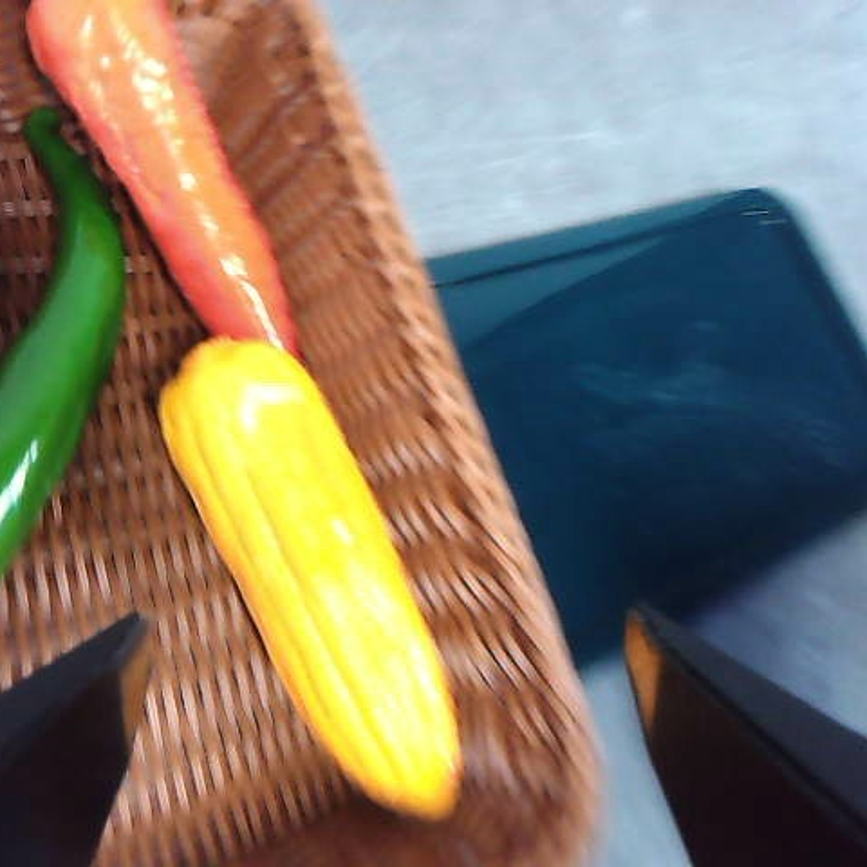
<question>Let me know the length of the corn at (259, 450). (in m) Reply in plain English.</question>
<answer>0.145 metres or so.</answer>
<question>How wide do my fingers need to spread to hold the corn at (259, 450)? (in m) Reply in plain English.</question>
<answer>I'd say 0.042 metres.</answer>
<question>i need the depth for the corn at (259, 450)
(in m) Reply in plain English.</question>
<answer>Maybe 0.218 metres.</answer>
